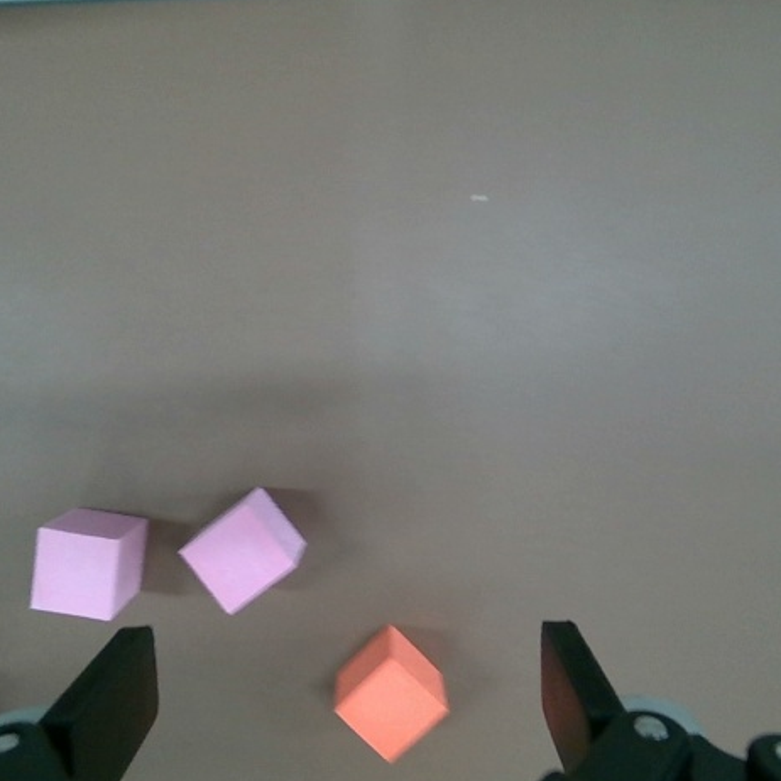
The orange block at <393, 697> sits 19.2 inches from the camera.
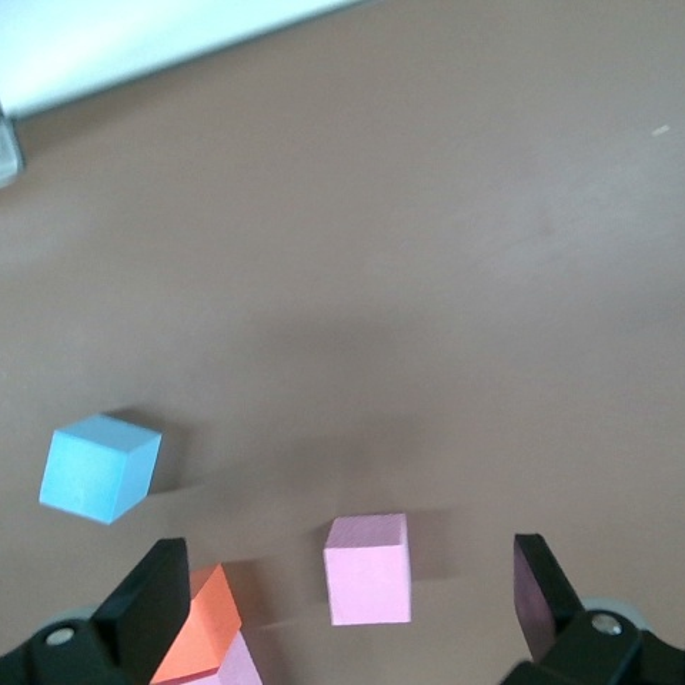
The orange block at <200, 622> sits 17.1 inches from the camera.
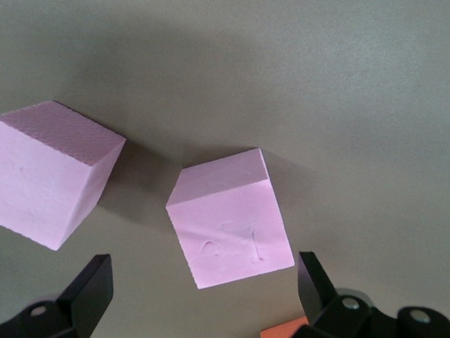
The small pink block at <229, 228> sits 7.3 inches from the camera.
